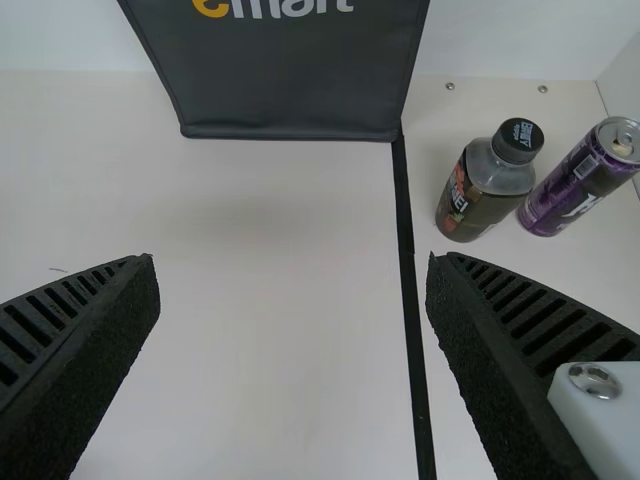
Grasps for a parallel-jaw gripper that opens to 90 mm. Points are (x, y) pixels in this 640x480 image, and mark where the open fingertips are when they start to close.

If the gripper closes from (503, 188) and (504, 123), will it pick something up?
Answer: Yes

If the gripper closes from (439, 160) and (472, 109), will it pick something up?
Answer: No

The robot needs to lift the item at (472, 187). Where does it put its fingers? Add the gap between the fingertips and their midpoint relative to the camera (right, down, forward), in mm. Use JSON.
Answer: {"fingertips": [[467, 138], [546, 169]], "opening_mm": 78, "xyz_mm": [177, -82, 372]}

